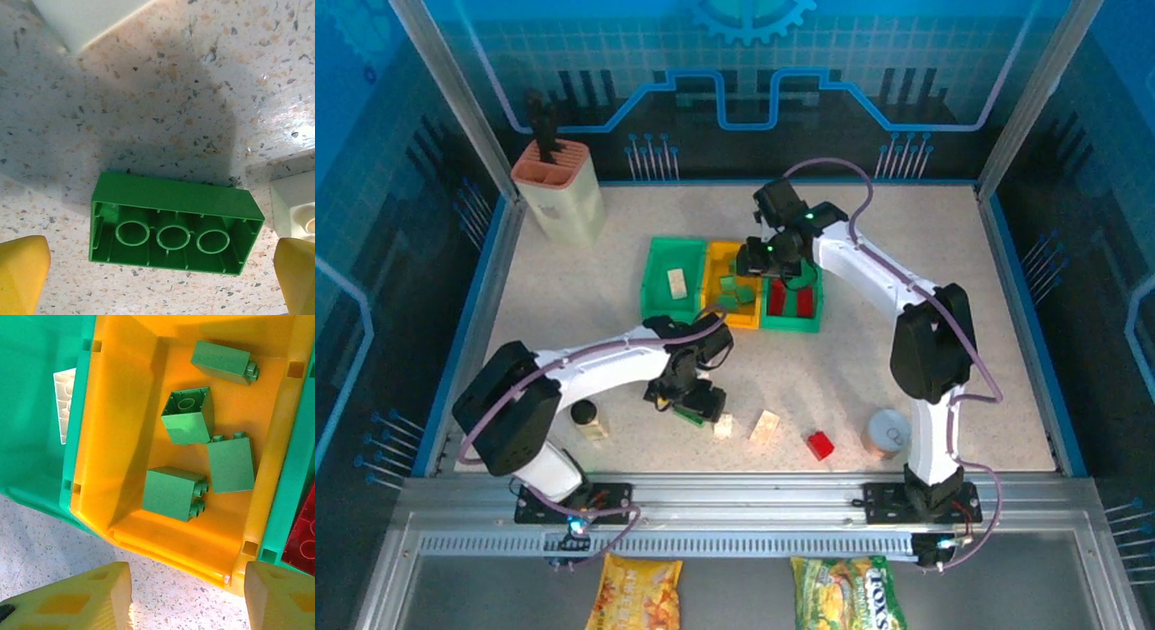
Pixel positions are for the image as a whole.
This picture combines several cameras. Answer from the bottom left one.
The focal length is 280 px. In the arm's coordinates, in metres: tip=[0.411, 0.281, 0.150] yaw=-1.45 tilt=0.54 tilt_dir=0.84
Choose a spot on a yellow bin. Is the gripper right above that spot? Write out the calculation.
Yellow bin: pixel (133, 386)
Spot straight below the gripper: (248, 508)
Gap right in the picture ~ -0.074 m
Gap up in the picture ~ 0.091 m
Picture right, in the arm's axes = (cos(yaw), sin(yaw)) = (cos(-1.45), sin(-1.45)) = (0.121, -0.993)
Picture up, in the arm's axes = (-sin(yaw), cos(yaw)) = (0.993, 0.121)
Move = gap right * picture right + gap up * picture up = -0.074 * (0.121, -0.993) + 0.091 * (0.993, 0.121) = (0.081, 0.084) m
New position = tip + move = (0.411, 0.281) + (0.081, 0.084) = (0.492, 0.365) m
Distance to move = sqrt(0.081**2 + 0.084**2) = 0.117 m
Lined up (within 0.02 m)? 0.117 >= 0.02, so no
